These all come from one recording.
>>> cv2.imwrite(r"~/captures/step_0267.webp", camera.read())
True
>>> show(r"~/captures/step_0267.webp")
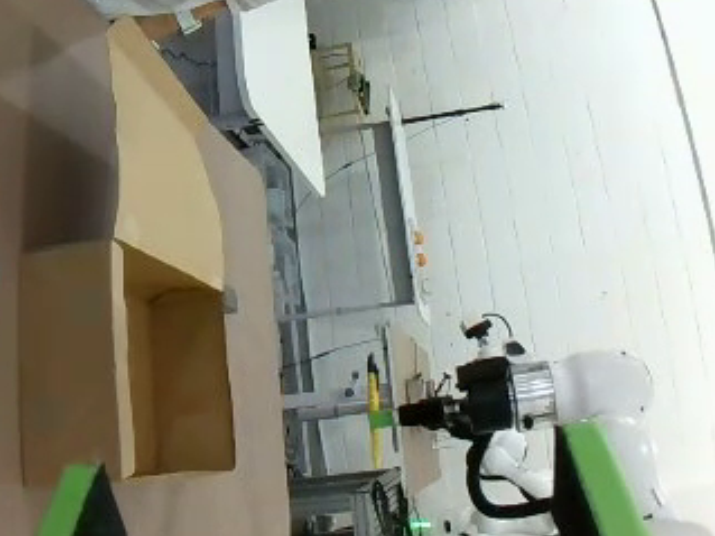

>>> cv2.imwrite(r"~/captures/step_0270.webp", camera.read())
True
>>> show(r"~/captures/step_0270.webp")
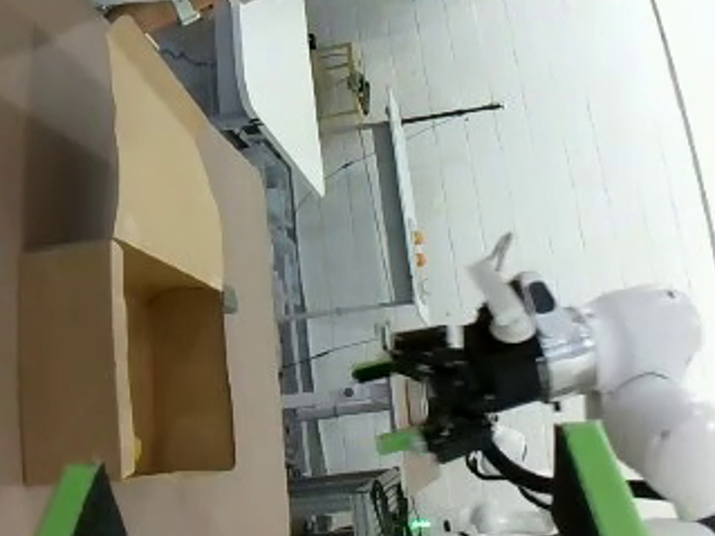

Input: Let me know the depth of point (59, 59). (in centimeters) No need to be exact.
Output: Roughly 69 cm.
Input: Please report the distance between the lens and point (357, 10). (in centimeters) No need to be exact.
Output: Roughly 499 cm.
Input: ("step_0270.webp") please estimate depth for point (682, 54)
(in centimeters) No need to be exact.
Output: Roughly 448 cm.
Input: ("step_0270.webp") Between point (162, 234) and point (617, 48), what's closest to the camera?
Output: Point (162, 234).
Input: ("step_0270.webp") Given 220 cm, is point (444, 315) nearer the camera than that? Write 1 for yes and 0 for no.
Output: 0
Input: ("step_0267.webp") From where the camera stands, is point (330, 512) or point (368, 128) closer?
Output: Point (330, 512).
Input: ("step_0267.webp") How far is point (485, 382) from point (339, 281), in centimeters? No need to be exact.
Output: Roughly 347 cm.
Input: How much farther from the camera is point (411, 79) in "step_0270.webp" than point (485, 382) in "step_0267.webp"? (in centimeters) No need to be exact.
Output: 383 cm.
